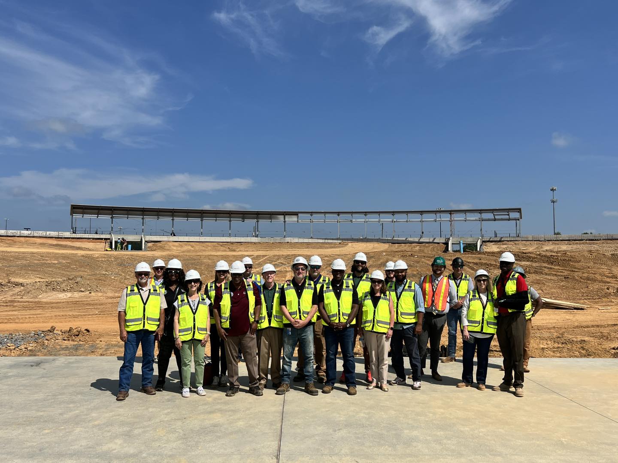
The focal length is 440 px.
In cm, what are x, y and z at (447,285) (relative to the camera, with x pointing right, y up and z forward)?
(250, -98, 798)

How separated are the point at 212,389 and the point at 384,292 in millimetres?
3221

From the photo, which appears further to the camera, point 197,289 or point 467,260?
point 467,260

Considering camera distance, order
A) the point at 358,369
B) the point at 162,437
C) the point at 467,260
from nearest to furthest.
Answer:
1. the point at 162,437
2. the point at 358,369
3. the point at 467,260

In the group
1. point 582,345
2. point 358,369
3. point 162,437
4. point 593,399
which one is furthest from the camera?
point 582,345

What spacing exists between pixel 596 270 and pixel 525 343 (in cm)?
2659

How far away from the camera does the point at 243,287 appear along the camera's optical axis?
22.7 feet

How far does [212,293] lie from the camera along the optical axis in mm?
7074

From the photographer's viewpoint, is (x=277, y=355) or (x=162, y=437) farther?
(x=277, y=355)

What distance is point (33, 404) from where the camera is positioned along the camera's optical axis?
19.9ft

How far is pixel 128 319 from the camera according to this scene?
666 centimetres

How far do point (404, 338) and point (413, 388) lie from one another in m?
0.80

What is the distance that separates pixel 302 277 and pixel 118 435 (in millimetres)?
3264

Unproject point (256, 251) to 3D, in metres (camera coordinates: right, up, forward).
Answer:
(-5.22, -1.96, 44.28)

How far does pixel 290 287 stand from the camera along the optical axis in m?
6.93

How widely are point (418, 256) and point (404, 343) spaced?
29867 millimetres

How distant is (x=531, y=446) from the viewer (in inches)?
187

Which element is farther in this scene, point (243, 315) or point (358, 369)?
point (358, 369)

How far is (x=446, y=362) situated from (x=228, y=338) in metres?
4.81

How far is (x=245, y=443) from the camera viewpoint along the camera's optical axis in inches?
189

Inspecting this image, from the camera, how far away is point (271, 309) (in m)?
7.04

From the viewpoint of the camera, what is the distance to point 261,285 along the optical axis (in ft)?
23.9

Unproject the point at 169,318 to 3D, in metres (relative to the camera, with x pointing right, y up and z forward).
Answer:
(-2.20, -1.38, 6.98)
